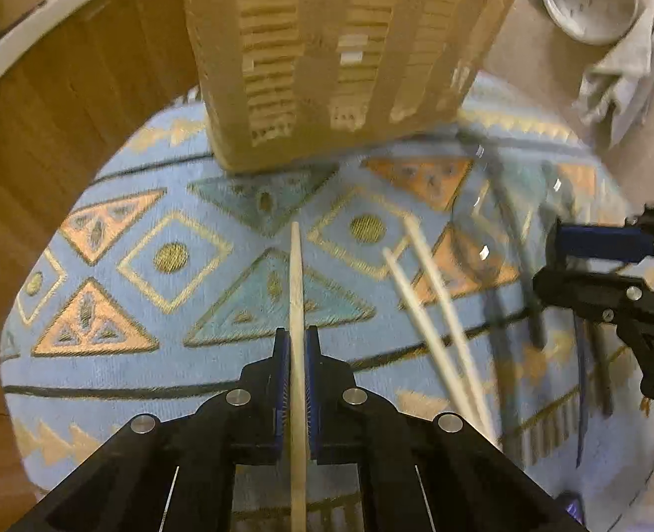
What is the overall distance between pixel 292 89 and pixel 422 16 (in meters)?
0.08

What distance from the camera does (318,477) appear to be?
0.11m

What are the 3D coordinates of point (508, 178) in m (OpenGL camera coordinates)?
(0.142, 0.066, -0.199)

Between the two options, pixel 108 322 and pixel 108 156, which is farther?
pixel 108 156

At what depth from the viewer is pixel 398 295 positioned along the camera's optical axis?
15.0cm

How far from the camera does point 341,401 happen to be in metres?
0.08

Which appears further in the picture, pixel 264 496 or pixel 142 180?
pixel 142 180

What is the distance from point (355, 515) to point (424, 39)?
23.3cm

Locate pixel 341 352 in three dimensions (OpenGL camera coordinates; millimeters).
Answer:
(7, -39, -135)

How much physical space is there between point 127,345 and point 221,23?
0.484 ft

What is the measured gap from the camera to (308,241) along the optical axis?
6.10 inches

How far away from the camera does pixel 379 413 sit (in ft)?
0.25

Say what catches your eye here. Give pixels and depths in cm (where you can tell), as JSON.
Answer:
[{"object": "grey cloth", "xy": [621, 76]}, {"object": "tan slatted utensil basket", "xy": [339, 41], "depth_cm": 10.9}, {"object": "wooden chopstick", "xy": [295, 291], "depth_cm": 14.1}]

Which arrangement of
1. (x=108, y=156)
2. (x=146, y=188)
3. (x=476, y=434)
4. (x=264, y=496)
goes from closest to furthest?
(x=476, y=434), (x=264, y=496), (x=146, y=188), (x=108, y=156)

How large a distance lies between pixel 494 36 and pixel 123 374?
0.29 meters

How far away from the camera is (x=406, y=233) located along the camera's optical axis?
0.16 m

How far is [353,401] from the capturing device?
0.262 ft

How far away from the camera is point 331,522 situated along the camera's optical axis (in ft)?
0.34
